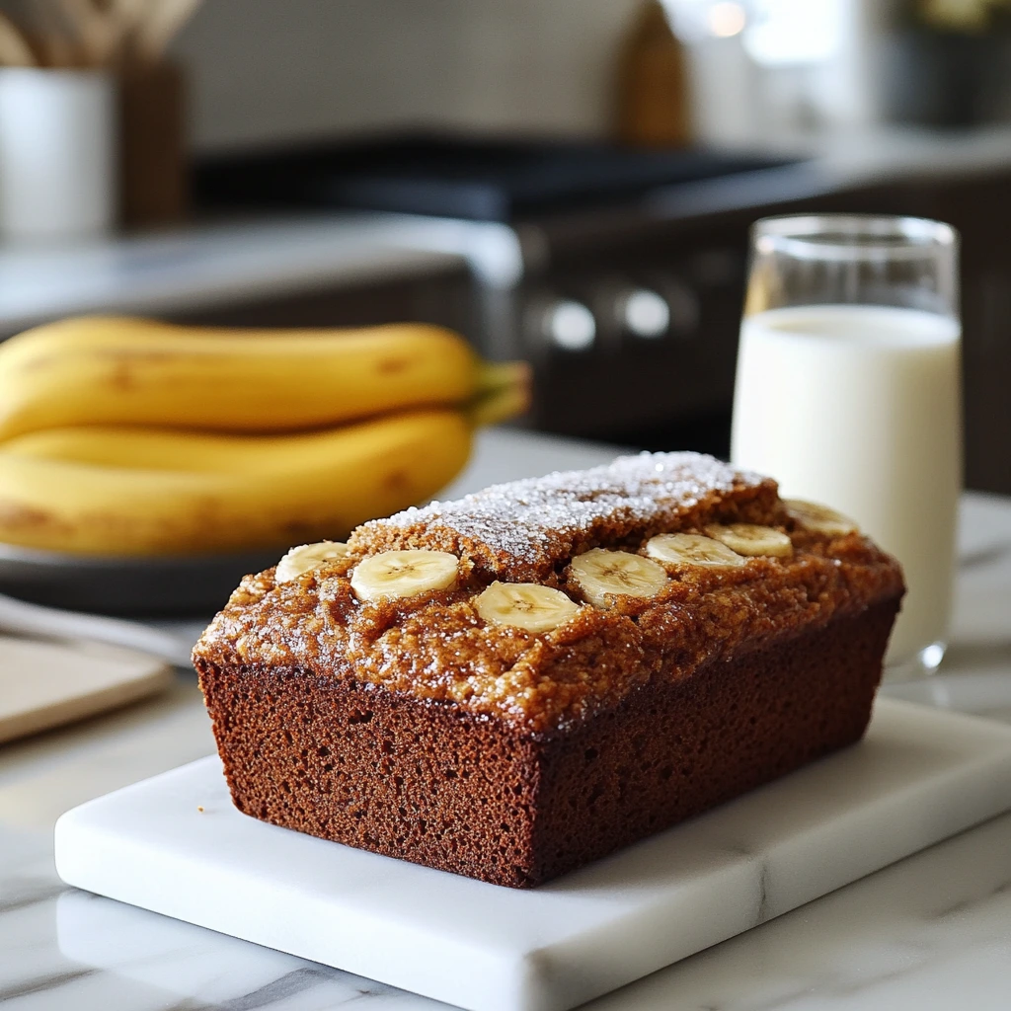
### For the drinking glass located at (860, 392) and the banana slice on top located at (404, 575), whose distance to the camera is larger?
(1) the banana slice on top
(2) the drinking glass
2

### So how far is the drinking glass located at (860, 392) from the loaf of bread located at (548, 665)?
(1) 37.6 cm
(2) 23.7 cm
2

### What's the z-distance of the loaf of bread located at (548, 665) from the camera?
(1) 60.5 cm
(2) 125.2 cm
1

### Give me the depth of the spot at (86, 785).
(1) 69.7 cm
(2) 98.0 cm
1

### What's the camera depth reading for the spot at (502, 831)?
(1) 29.5 cm
(2) 60.7 cm
2

### what is distance of the spot at (696, 574) to the camera
(1) 39.6 cm
(2) 65.8 cm
2

